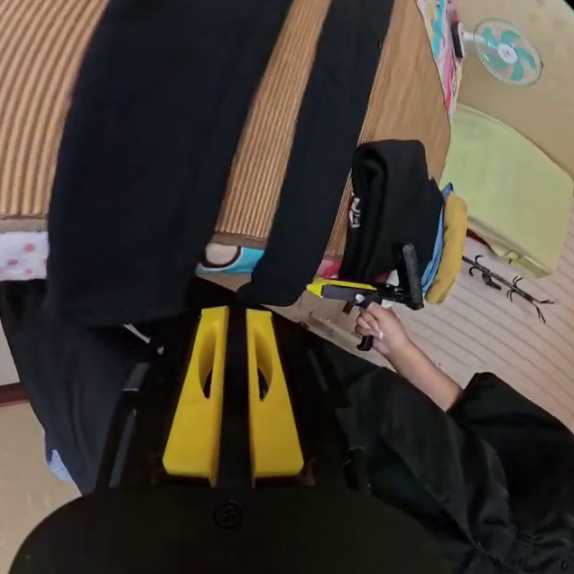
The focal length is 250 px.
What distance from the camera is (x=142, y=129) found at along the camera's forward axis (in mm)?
120

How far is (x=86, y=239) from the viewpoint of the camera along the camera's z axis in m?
0.12

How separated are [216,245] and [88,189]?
0.407 ft

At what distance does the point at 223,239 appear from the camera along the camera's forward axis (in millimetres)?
232

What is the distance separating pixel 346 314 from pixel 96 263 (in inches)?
90.33

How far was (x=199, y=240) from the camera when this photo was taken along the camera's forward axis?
19.3 cm

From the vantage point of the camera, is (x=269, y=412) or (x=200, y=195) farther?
(x=200, y=195)

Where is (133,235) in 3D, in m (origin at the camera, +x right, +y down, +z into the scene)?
(-0.101, -0.038, 0.149)

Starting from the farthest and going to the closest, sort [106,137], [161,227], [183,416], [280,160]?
[280,160] > [161,227] > [106,137] > [183,416]

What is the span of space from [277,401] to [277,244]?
0.23 m

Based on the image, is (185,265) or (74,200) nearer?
(74,200)

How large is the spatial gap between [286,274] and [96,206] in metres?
0.23

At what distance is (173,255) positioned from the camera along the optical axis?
182 millimetres

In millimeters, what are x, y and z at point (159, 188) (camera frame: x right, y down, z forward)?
(-81, -67, 147)

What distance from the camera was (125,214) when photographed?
0.14 meters

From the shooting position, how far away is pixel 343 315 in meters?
2.30

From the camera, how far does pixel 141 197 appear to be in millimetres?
140
